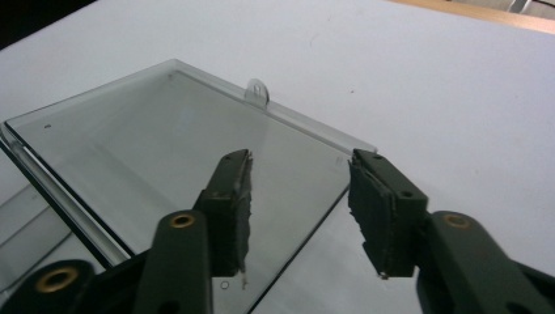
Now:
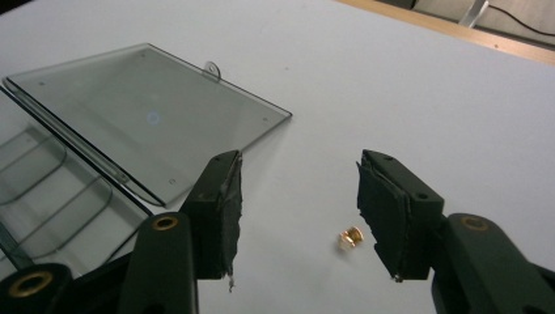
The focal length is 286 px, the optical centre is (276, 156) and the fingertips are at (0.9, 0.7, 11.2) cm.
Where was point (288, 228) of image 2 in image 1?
out of view
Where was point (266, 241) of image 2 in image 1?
out of view
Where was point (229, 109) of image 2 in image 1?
[284, 144]
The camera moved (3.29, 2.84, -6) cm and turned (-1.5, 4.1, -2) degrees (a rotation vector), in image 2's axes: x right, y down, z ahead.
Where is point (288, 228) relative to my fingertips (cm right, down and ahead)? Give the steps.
Same point in image 1: out of view, so can't triangulate
Depth by eye ≈ 18.1 cm
Right of the camera = (x − centre x) × depth ÷ focal length = (288 − 276) × 18.1 ÷ 286 = 0.8 cm
Down from the camera = (y − centre y) × depth ÷ focal length = (228 − 156) × 18.1 ÷ 286 = 4.6 cm
Offset = (right, down, depth) − fingertips = (0.8, 4.6, 18.1) − (0.9, 0.7, 11.2) = (-0.1, 3.9, 6.9) cm
Is that point where the fingertips would close? no
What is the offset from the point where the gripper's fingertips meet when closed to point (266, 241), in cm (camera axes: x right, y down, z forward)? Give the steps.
Same point in image 1: out of view, so can't triangulate
Depth by eye ≈ 17.7 cm
Right of the camera = (x − centre x) × depth ÷ focal length = (266 − 276) × 17.7 ÷ 286 = -0.6 cm
Down from the camera = (y − centre y) × depth ÷ focal length = (241 − 156) × 17.7 ÷ 286 = 5.3 cm
Offset = (right, down, depth) − fingertips = (-0.6, 5.3, 17.7) − (0.9, 0.7, 11.2) = (-1.5, 4.6, 6.5) cm
Is that point where the fingertips would close? no
